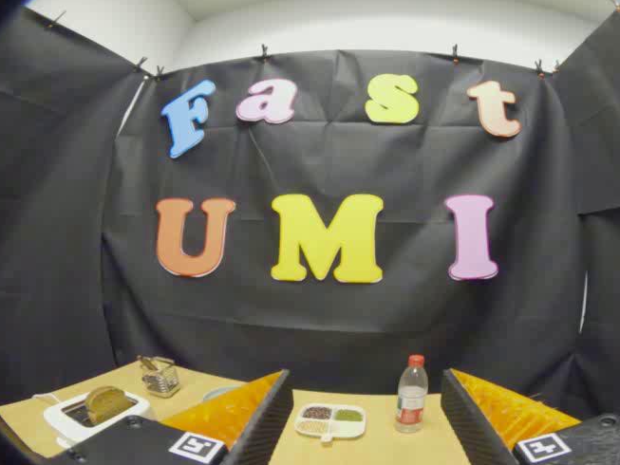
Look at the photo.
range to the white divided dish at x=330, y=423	57.5 centimetres.
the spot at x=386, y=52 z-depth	99.1 centimetres.
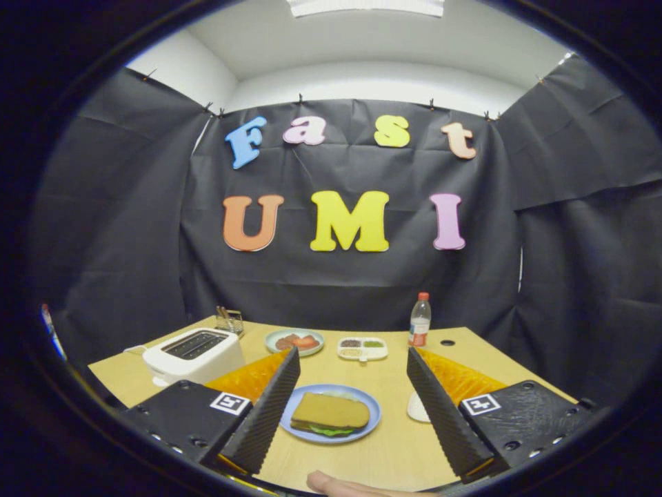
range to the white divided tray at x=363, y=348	65.2 centimetres.
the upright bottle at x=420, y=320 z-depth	60.9 centimetres.
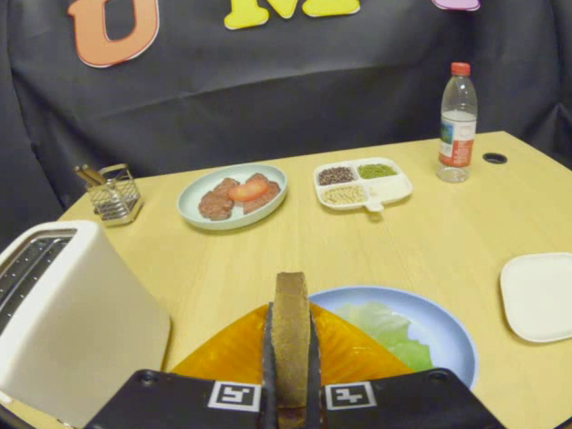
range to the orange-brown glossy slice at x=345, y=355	9.5 centimetres.
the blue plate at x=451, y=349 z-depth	20.6 centimetres.
